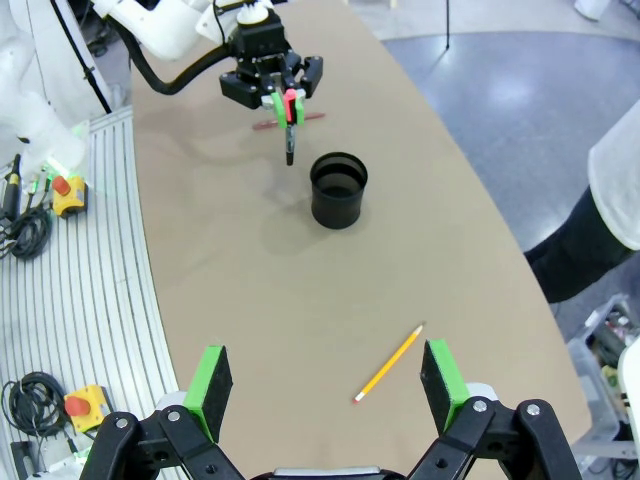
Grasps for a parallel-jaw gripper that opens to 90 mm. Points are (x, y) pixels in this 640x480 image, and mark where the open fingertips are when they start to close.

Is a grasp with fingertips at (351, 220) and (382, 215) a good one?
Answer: No

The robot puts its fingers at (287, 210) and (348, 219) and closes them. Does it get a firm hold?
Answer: No

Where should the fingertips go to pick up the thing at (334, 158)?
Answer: [[308, 187], [366, 192]]

